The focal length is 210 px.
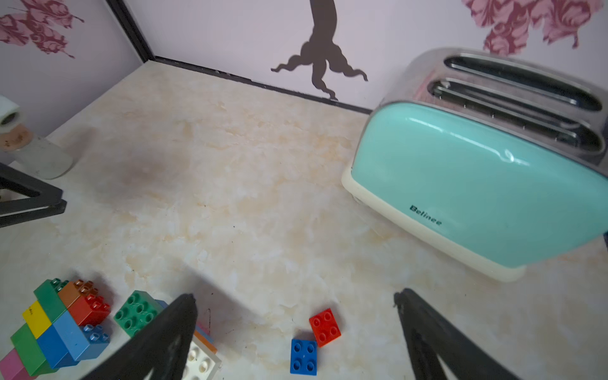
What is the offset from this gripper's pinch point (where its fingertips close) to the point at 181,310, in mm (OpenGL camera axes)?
(-47, 3, 9)

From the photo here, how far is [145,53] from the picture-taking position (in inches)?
28.40

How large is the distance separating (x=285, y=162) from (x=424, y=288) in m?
0.327

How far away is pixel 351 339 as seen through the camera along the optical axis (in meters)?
0.291

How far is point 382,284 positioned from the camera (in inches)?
12.93

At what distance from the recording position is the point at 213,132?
0.528 meters

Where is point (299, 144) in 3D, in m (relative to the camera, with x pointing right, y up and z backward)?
(0.006, 0.087, -0.501)

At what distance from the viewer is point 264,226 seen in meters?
0.389

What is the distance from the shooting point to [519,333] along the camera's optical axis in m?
0.289

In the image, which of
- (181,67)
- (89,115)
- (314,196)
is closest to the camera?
(314,196)

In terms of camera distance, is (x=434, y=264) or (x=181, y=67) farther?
(x=181, y=67)

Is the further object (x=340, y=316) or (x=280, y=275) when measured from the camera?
(x=280, y=275)

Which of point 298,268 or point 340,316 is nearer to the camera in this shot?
point 340,316

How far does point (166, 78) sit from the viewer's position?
674mm

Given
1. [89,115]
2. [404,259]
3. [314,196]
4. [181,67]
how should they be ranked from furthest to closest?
[181,67]
[89,115]
[314,196]
[404,259]

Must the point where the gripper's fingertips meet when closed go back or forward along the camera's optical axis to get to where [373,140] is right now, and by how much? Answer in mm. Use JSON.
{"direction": "forward", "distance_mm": 199}

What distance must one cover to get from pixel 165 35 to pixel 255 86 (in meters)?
0.330

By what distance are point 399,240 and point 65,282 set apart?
539 millimetres

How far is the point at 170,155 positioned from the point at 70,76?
0.402 m

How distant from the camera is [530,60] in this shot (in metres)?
0.362

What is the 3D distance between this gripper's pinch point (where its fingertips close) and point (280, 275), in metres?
0.261

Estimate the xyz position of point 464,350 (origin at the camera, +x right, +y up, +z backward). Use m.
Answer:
(0.049, -0.045, -0.062)

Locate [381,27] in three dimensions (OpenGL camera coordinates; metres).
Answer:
(0.167, 0.287, -0.418)

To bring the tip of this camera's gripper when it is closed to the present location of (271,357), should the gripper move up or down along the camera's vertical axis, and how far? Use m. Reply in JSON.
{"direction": "down", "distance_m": 0.164}

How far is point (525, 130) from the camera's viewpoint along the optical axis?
0.213 m

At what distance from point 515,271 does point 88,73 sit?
1.029 meters

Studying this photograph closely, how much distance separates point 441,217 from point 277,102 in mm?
465
